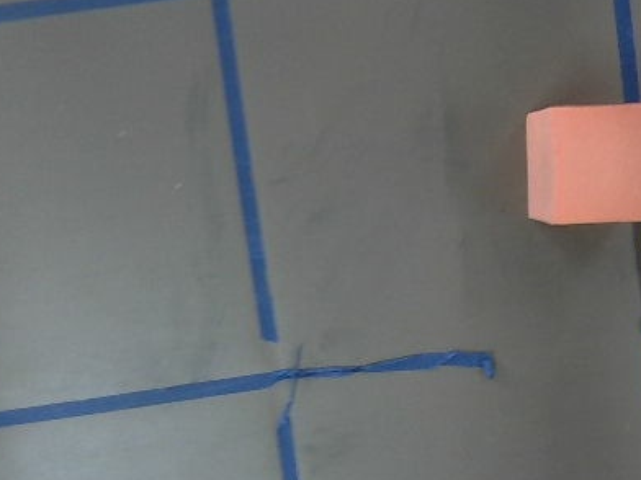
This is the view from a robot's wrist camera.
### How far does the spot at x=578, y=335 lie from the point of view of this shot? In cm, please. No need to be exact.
46cm

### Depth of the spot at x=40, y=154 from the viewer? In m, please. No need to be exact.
0.47m

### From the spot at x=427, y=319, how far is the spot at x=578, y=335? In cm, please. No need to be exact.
10cm

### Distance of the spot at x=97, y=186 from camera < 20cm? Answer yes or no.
no

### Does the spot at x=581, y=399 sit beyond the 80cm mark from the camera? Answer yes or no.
no

